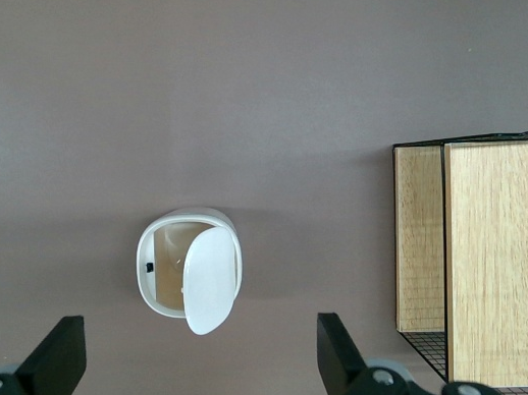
### Camera-to-lid range?
491 mm

### Give me the longest visible dimension of the lid.
126 mm

### In this image, is the lid narrower than 100 mm?
yes

